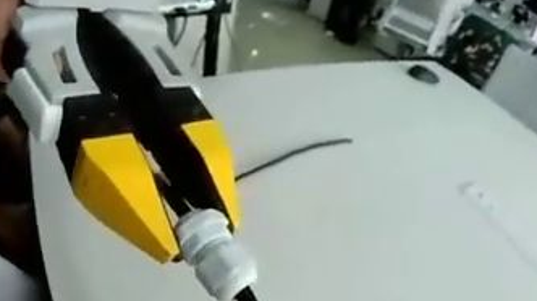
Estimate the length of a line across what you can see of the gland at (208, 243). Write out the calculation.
Real size ≈ 3.2 cm
Opposite edges: (187, 213), (240, 290)
Size in the image = √((240 - 187)² + (290 - 213)²) = 93 px
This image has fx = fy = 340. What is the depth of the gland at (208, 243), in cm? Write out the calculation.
Distance from the camera = focal length × real size / size in the image = 340 × 3.2 / 93 = 11.7 cm
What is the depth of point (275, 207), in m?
0.409
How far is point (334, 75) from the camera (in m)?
0.749
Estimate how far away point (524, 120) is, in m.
0.844
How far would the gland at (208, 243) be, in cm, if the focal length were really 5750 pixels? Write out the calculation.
Distance from the camera = focal length × real size / size in the image = 5750 × 3.2 / 93 = 197.8 cm
